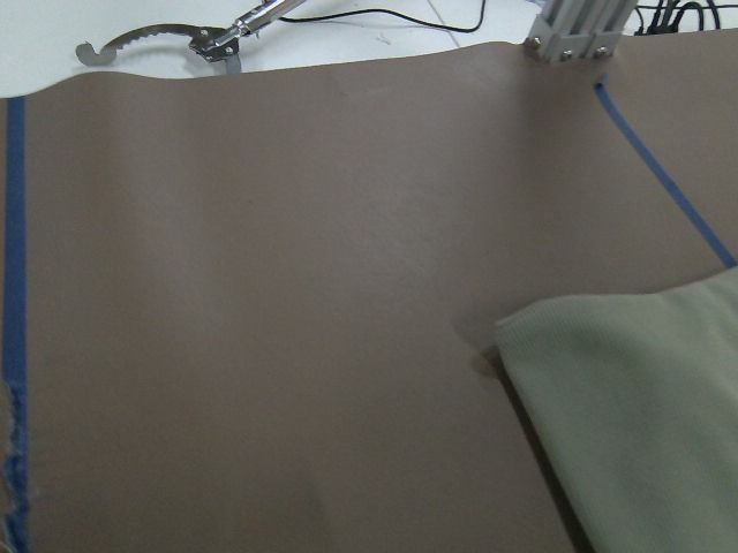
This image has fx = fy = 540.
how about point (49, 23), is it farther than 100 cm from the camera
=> No
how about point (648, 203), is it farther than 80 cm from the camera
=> No
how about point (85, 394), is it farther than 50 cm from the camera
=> No
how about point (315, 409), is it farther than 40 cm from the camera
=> No
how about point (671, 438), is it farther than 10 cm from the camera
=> Yes
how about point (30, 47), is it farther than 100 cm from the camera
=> No
